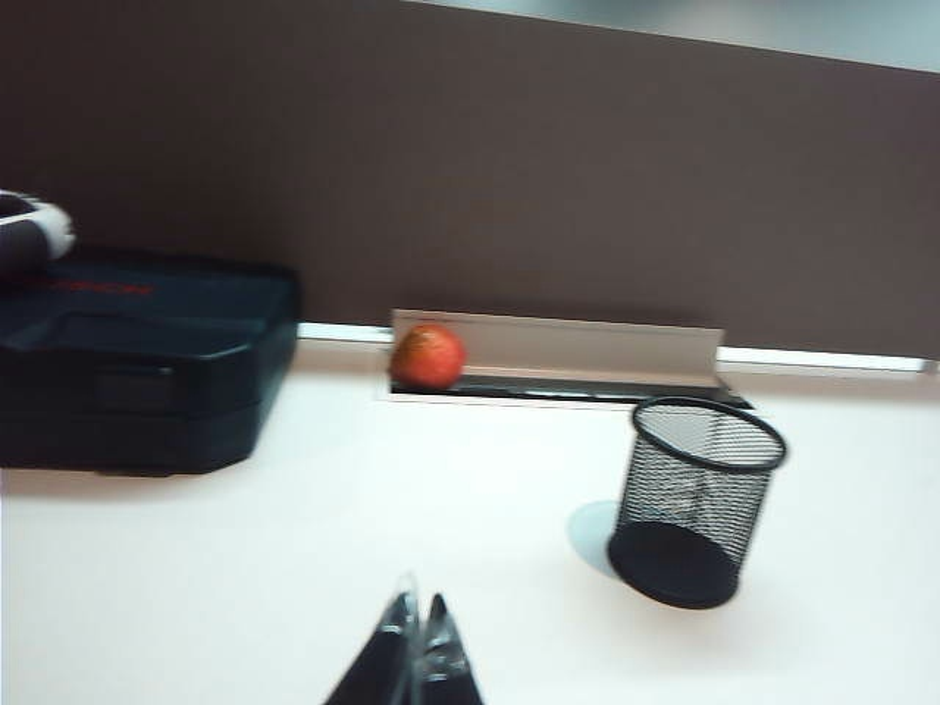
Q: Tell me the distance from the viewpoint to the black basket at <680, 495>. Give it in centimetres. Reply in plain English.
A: The camera is separated from the black basket at <680, 495> by 37.7 centimetres.
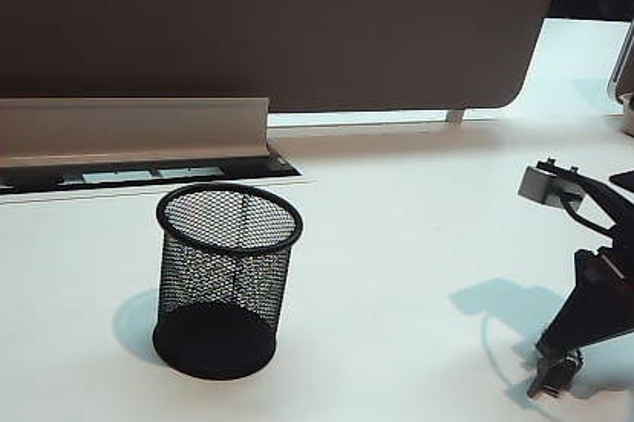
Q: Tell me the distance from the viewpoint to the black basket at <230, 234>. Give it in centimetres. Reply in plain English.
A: The camera is separated from the black basket at <230, 234> by 47.1 centimetres.
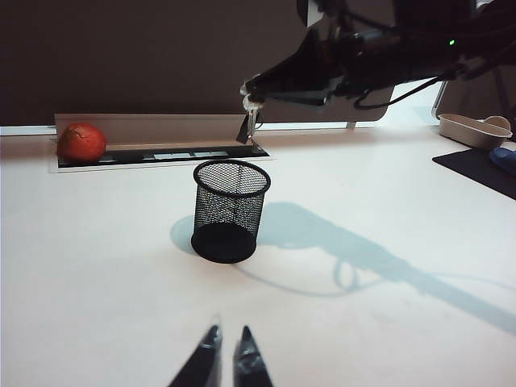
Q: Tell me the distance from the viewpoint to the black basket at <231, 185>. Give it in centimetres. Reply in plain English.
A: The camera is separated from the black basket at <231, 185> by 46.9 centimetres.
